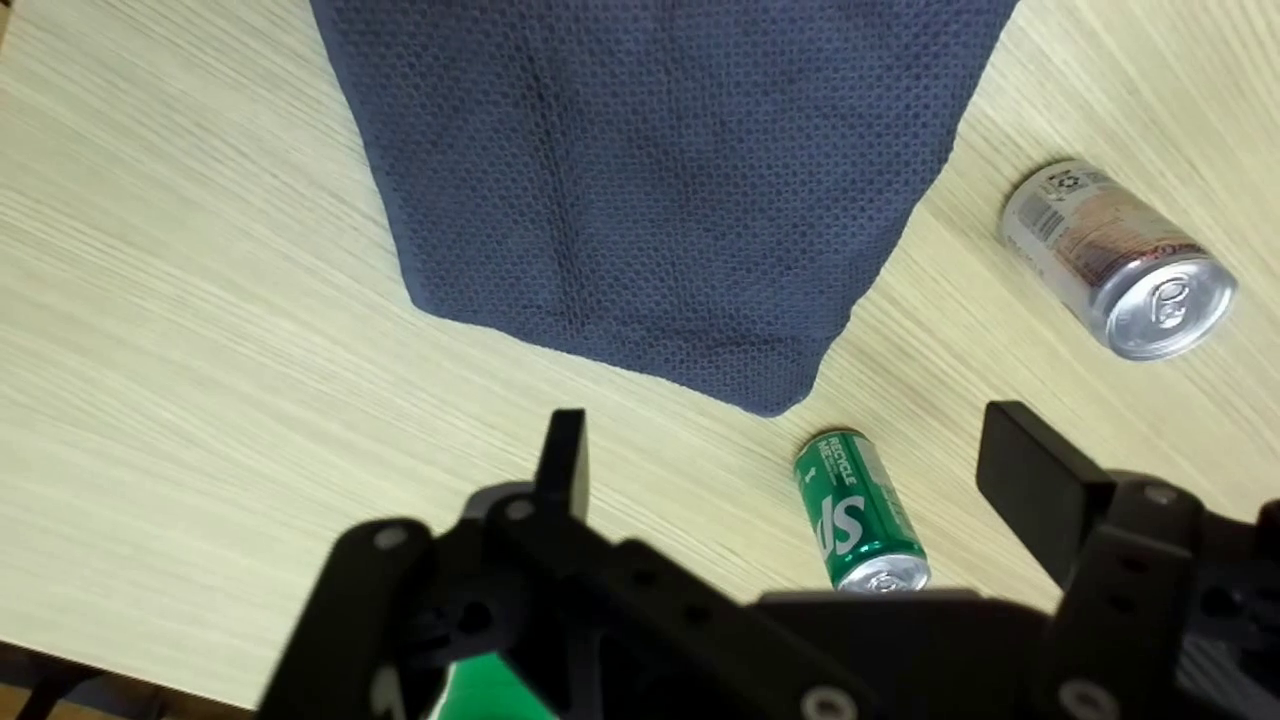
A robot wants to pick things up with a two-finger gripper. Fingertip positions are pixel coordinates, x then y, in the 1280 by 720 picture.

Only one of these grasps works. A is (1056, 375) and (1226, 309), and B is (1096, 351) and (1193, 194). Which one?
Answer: B

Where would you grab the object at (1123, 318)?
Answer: [[1057, 334], [1204, 212]]

